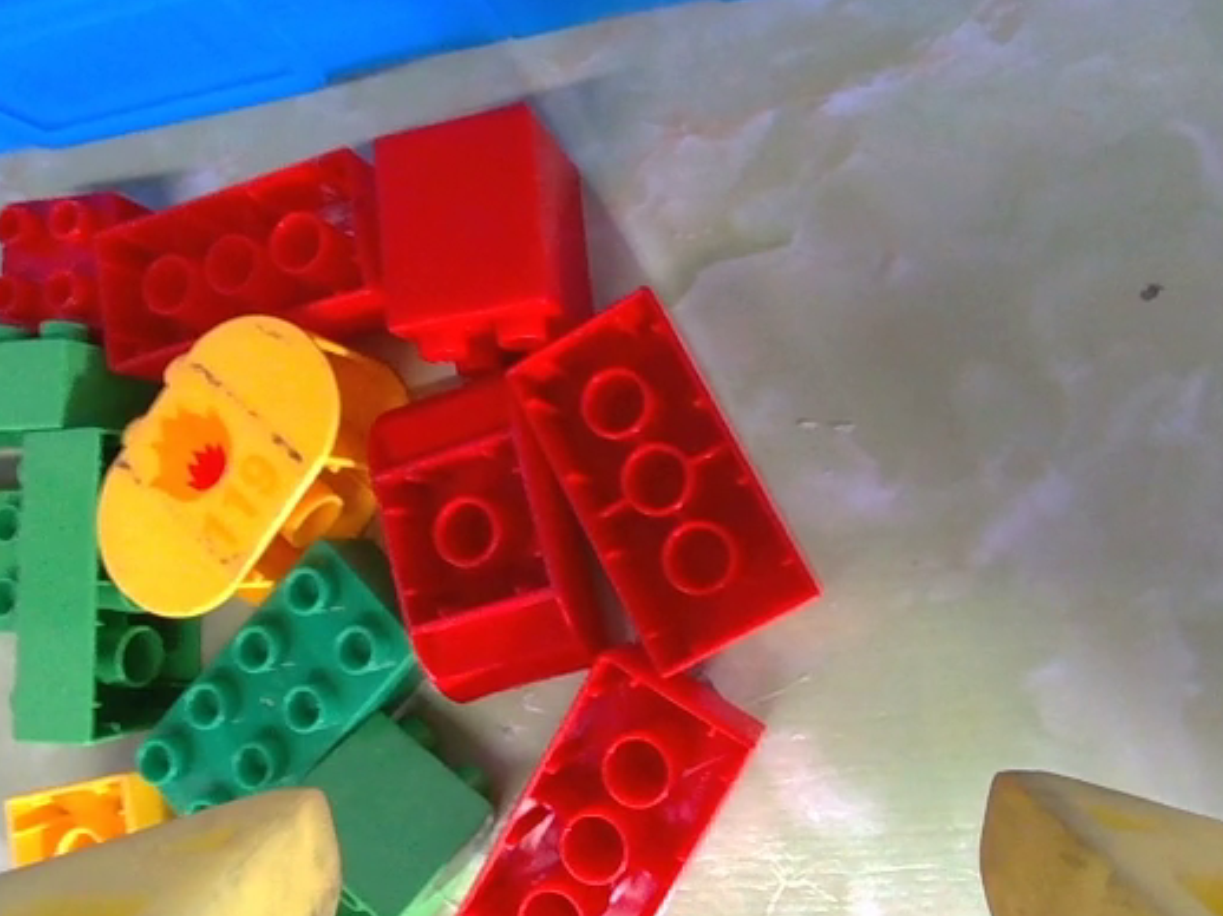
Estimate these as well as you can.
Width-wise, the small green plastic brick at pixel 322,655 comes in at 29 mm.
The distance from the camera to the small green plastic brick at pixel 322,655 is 181 mm.
